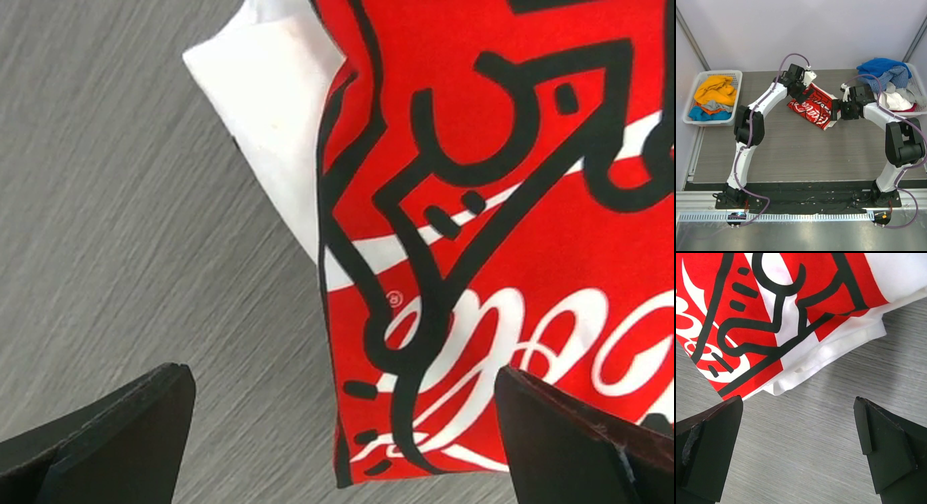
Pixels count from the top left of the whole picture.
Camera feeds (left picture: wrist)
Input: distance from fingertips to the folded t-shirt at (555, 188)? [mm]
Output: 85 mm
